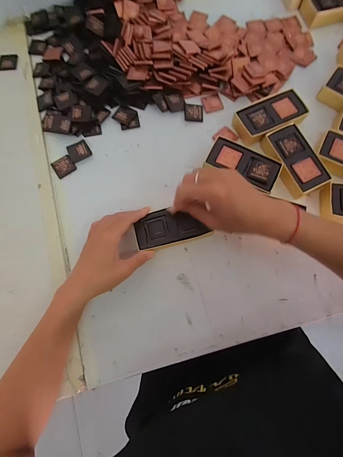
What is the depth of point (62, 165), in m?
0.43
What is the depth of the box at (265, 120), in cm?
43.0
